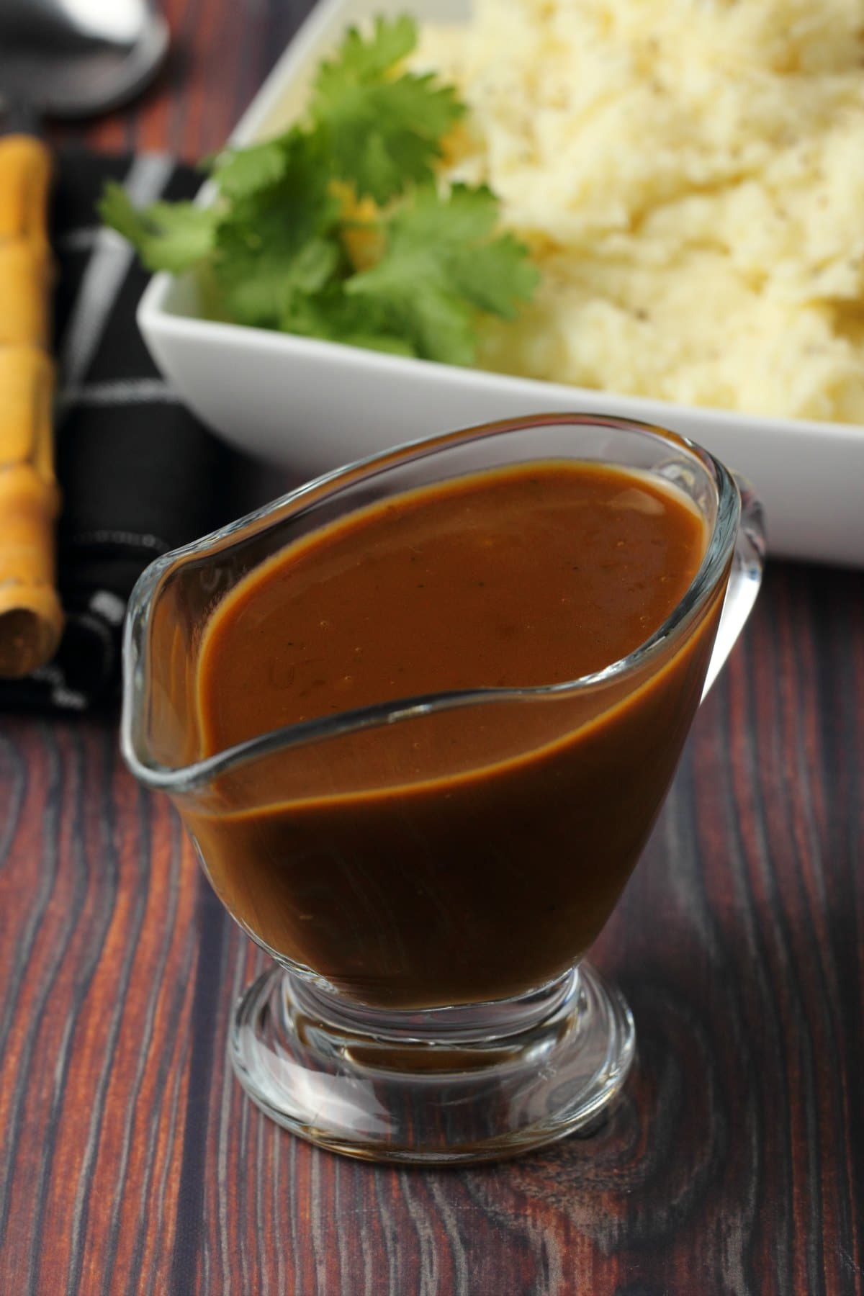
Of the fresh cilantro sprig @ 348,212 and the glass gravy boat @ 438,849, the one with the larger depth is the fresh cilantro sprig.
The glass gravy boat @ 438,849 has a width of 83 millimetres.
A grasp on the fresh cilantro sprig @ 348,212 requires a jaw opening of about 69 millimetres.
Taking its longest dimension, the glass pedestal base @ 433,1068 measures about 67 millimetres.
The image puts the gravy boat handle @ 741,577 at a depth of 386 millimetres.
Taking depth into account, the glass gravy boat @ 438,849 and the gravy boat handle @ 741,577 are 81 millimetres apart.
